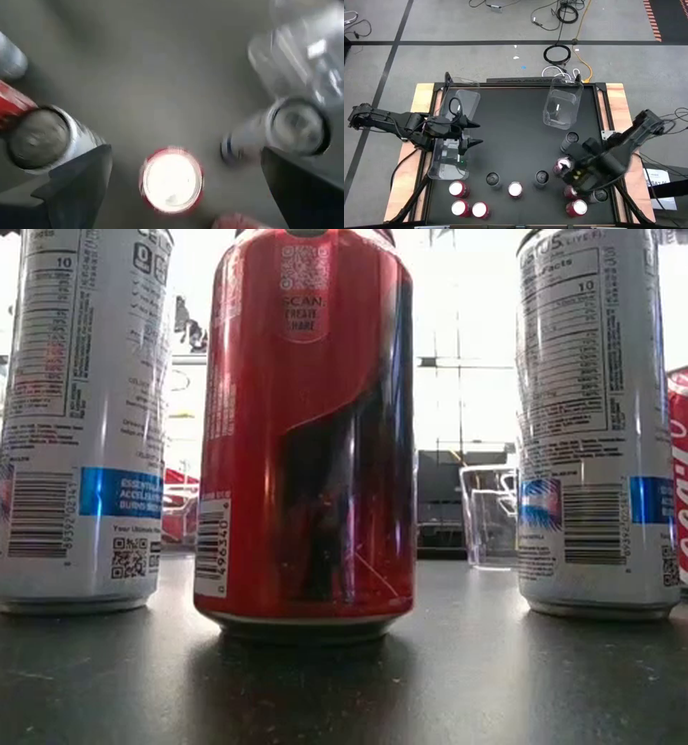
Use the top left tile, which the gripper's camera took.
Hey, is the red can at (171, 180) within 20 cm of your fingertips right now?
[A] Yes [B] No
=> A
